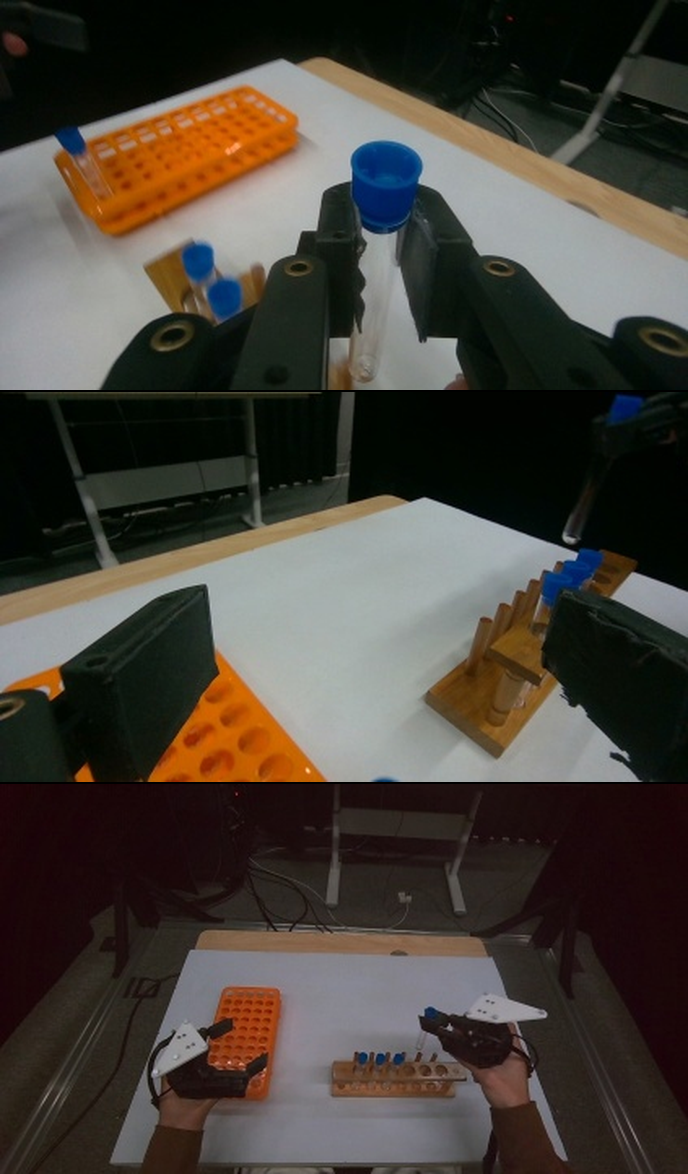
the blue cap at x=387, y=185 range from camera:
67 mm.
pixel x=92, y=286 vs pixel x=489, y=226 farther:
Pixel x=489, y=226.
spatial distance the blue cap at x=387, y=185 to the orange rack at x=187, y=150:
367 mm.
the orange rack at x=187, y=150 depth from viewpoint:
384 mm.
closest to lens, pixel x=20, y=366 or pixel x=482, y=310:
Pixel x=482, y=310.
camera-to-pixel x=524, y=122 distance:
1747 mm.
pixel x=524, y=122–pixel x=670, y=264 distance:
1582 mm.
distance from camera to pixel x=275, y=198:
399 mm.
